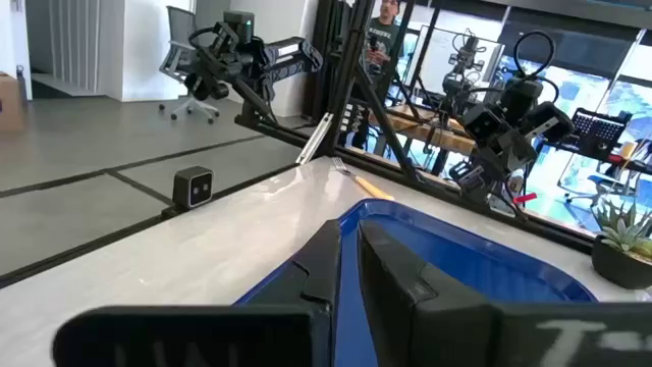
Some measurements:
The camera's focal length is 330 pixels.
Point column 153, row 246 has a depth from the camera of 1.3 ft.
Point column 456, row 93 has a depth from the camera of 5.8 ft.
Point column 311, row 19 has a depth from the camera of 12.4 ft.
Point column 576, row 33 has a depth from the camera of 11.6 ft.
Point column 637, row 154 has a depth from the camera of 11.3 ft.
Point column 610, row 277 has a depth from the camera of 1.8 ft.
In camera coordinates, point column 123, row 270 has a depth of 1.1 ft.
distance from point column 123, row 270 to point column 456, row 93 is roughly 5.9 ft
